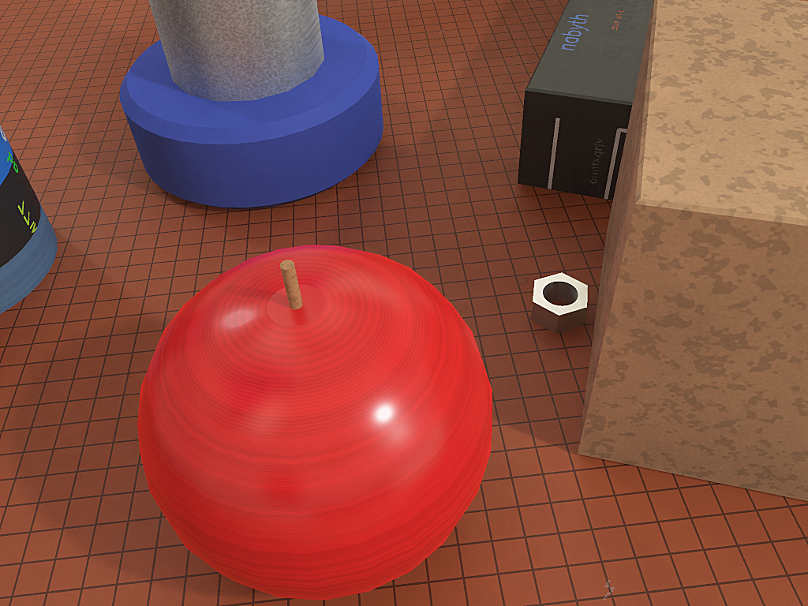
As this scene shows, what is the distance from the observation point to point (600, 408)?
0.567 feet

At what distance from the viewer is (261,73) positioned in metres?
0.250

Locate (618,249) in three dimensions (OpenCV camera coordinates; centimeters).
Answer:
(4.7, -1.2, 15.8)

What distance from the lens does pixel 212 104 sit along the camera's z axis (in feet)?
0.835

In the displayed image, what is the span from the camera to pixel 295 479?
0.401 ft

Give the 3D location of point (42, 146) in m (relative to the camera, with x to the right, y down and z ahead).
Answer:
(-0.153, -0.066, 0.305)

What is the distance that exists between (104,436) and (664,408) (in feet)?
0.485

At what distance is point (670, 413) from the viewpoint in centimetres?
16.7

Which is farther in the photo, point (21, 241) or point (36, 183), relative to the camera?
point (36, 183)

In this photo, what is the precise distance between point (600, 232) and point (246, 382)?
0.530ft

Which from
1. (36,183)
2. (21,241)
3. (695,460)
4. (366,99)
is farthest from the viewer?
(36,183)

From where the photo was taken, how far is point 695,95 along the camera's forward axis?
0.152 metres

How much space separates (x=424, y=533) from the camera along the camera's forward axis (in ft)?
0.445

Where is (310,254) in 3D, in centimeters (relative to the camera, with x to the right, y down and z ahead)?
(-1.9, -1.0, 14.8)

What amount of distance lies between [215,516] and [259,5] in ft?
0.565

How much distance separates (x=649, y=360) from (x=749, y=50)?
7.5 centimetres

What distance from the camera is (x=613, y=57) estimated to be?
0.834 feet

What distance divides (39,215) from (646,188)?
20.5cm

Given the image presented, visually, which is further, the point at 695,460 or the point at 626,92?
the point at 626,92

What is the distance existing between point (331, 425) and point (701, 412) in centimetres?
9.0

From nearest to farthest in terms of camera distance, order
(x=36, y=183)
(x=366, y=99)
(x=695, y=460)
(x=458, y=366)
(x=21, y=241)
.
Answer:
(x=458, y=366)
(x=695, y=460)
(x=21, y=241)
(x=366, y=99)
(x=36, y=183)

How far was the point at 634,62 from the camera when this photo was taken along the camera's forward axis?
0.823ft
